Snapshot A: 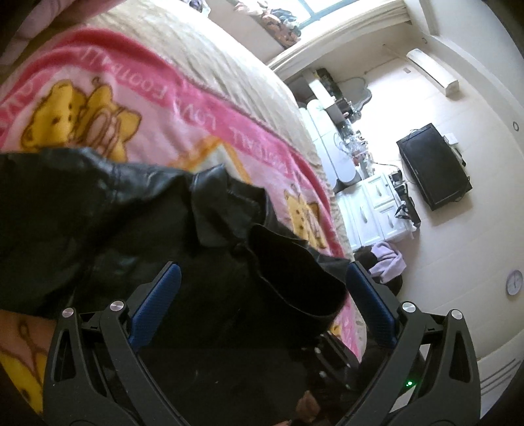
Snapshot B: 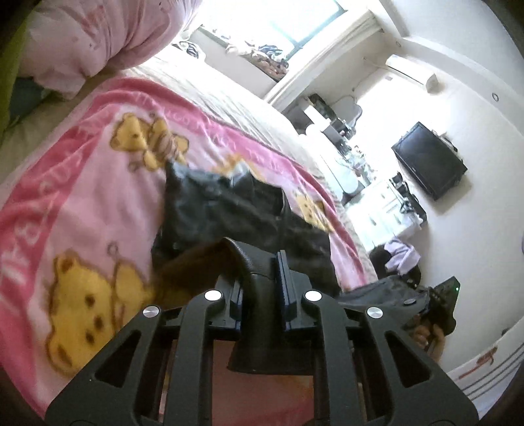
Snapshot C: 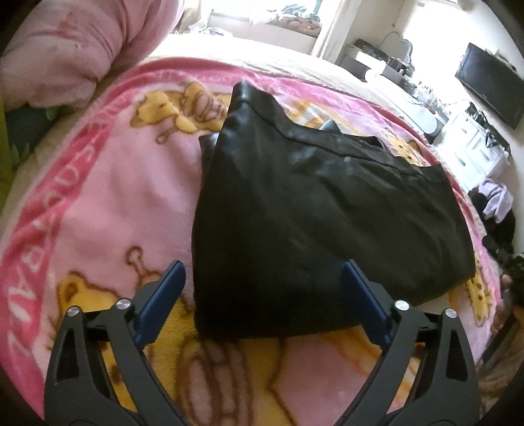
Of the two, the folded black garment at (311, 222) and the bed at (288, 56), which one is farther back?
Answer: The bed sits farther back.
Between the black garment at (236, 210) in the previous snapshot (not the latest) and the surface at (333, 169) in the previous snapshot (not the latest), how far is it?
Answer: Somewhere around 1.76 metres.
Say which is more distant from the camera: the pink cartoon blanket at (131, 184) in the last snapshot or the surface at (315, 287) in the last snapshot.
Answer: the pink cartoon blanket at (131, 184) in the last snapshot
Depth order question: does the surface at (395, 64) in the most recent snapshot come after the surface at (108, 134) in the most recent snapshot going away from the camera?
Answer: Yep
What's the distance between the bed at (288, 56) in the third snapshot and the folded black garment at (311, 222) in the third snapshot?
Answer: Close to 1.16 metres.
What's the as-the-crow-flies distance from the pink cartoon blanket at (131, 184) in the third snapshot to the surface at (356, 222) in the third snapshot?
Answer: About 0.23 metres apart.
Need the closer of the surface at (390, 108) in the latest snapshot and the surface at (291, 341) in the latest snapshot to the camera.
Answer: The surface at (291, 341) in the latest snapshot is nearer.
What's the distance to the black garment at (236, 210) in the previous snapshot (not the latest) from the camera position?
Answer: 0.37 metres, roughly.
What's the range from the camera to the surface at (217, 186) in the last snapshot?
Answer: Somewhere near 0.14 metres.
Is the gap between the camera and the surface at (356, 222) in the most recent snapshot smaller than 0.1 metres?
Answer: Nope
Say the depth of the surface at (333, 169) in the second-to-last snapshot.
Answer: It's roughly 1.91 metres from the lens.
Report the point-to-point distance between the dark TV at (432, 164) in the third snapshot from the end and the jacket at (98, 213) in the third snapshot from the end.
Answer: About 2.13 metres.
